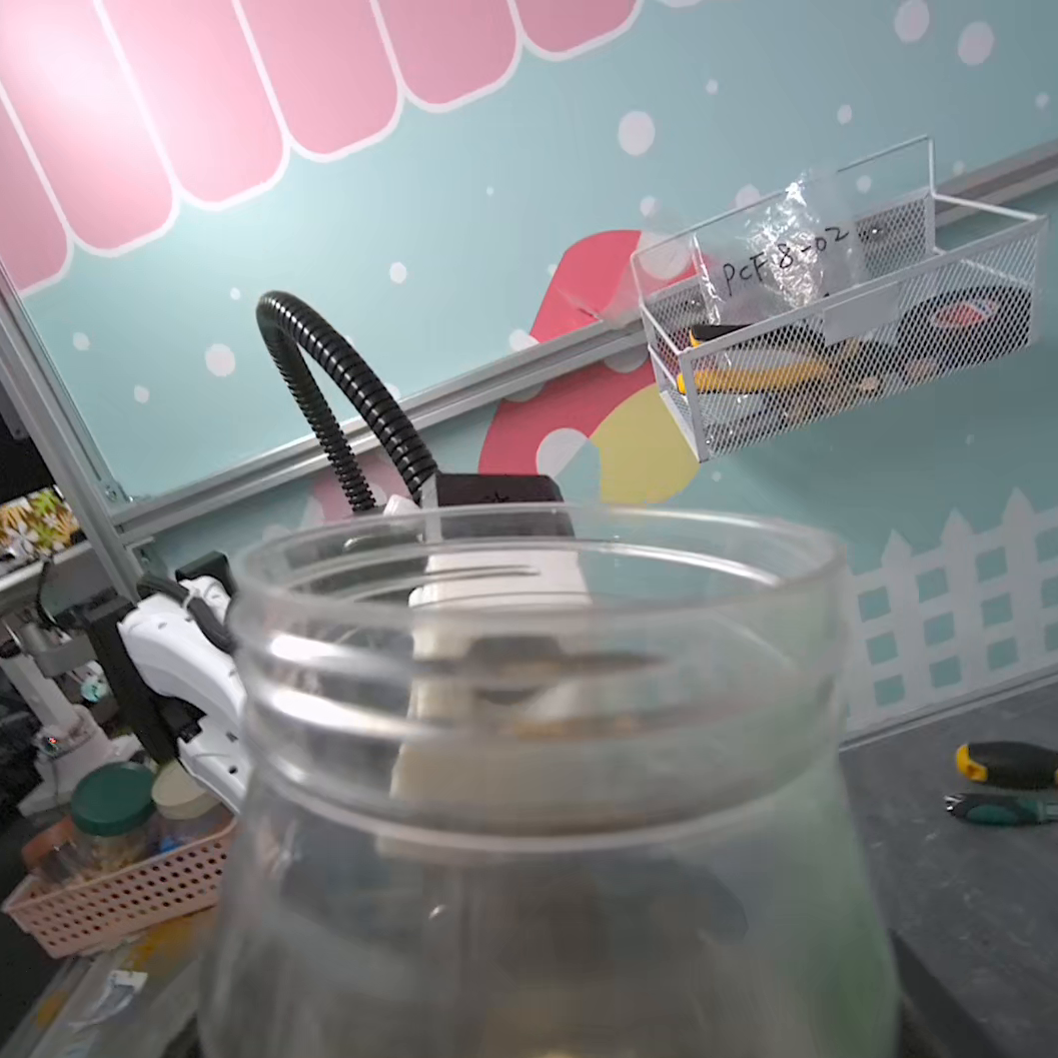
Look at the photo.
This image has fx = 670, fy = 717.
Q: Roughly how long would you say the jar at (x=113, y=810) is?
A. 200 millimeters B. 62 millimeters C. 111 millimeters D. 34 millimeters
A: C
